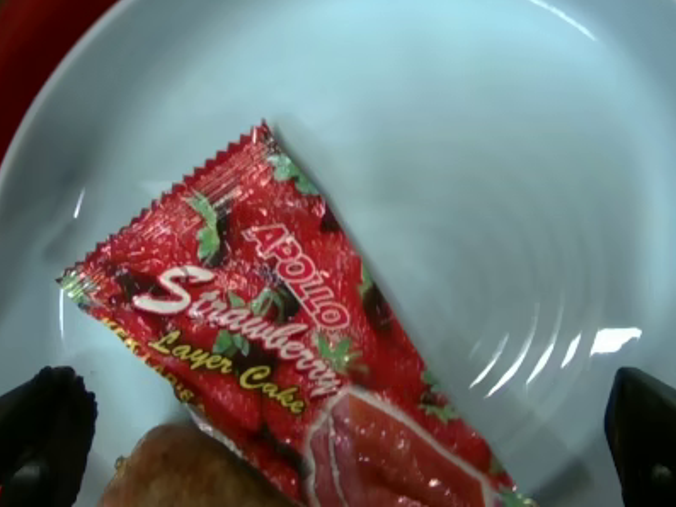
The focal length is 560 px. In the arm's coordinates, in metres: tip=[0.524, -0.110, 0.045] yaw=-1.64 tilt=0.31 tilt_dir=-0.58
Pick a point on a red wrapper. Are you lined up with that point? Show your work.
Red wrapper: pixel (230, 286)
Going straight down, the gripper lands at: (325, 324)
Error right in the picture ≈ -0.021 m
Error up in the picture ≈ 0.010 m
Picture right, in the arm's axes = (cos(yaw), sin(yaw)) = (cos(-1.64), sin(-1.64)) = (-0.069, -0.998)
Picture up, in the arm's axes = (-sin(yaw), cos(yaw)) = (0.998, -0.069)
Move = error right × picture right + error up × picture up = -0.021 × (-0.069, -0.998) + 0.010 × (0.998, -0.069) = (0.011, 0.020) m
Goal = tip + move = (0.524, -0.110) + (0.011, 0.020) = (0.535, -0.090) m
Length of the move = √(0.011² + 0.020²) = 0.023 m
Lined up (within 0.02 m)? 0.023 ≥ 0.02, so no
